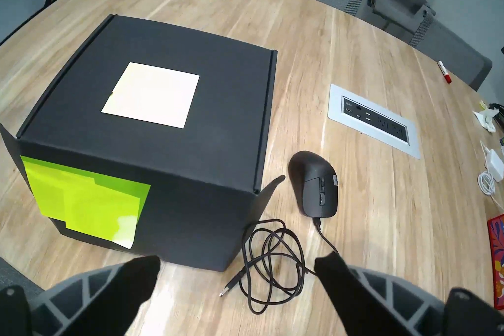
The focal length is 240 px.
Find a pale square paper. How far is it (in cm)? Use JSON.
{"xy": [152, 94], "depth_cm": 22.4}
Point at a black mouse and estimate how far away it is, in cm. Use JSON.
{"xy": [313, 185], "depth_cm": 36.4}
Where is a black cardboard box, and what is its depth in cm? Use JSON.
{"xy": [143, 148], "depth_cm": 19.8}
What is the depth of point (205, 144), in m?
0.212
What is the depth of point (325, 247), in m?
0.363
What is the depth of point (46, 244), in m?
0.285
